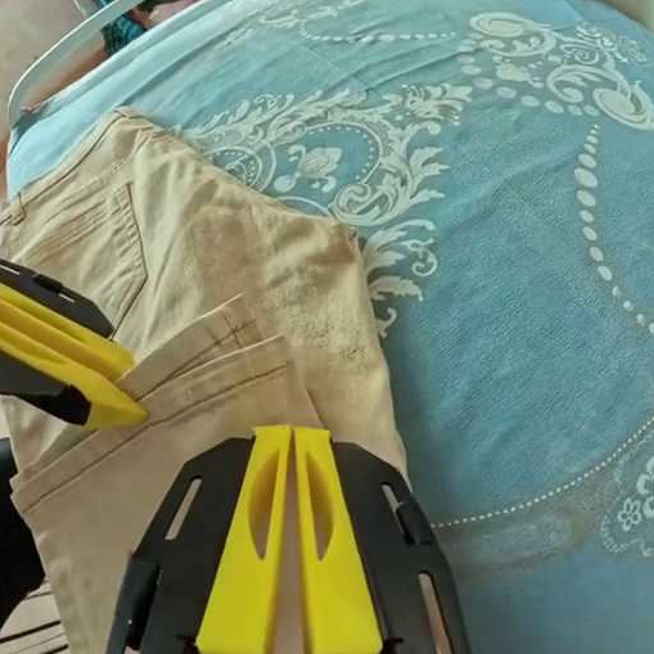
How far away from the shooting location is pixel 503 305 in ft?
0.641

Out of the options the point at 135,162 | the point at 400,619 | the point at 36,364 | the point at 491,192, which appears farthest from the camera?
the point at 135,162

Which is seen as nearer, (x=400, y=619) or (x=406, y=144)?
(x=400, y=619)

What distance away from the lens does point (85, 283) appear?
25.5cm

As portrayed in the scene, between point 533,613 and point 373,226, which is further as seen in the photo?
point 373,226

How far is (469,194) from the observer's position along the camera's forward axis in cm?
22.8

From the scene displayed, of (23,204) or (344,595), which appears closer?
(344,595)

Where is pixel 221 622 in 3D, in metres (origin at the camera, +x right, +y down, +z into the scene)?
(-0.019, 0.052, 0.048)

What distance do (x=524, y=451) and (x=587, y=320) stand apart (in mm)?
86

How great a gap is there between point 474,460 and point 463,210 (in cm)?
15.2

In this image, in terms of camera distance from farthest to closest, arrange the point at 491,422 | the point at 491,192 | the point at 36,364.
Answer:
the point at 491,192, the point at 491,422, the point at 36,364

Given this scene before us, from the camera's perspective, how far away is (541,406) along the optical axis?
170 mm

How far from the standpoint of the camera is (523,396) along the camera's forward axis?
174 mm

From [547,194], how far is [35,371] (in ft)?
0.971

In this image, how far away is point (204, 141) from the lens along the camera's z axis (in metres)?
0.305

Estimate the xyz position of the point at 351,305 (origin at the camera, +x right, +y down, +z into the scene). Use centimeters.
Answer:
(1.3, -1.2, 19.6)

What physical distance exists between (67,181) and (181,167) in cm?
16.8

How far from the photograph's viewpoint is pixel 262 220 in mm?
222

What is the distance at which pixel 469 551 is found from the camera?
14.7cm

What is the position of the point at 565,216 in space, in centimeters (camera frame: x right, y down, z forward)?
(15.3, -8.1, 21.1)

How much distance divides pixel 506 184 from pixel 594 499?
0.196 m

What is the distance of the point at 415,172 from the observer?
24.3 cm
